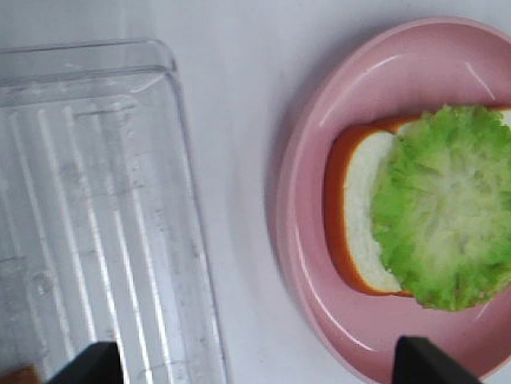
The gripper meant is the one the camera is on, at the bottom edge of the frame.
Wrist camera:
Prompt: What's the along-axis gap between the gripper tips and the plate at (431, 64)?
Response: Around 24.1 centimetres

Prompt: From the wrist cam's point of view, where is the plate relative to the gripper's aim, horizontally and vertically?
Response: Right by 10.4 centimetres and up by 4.1 centimetres

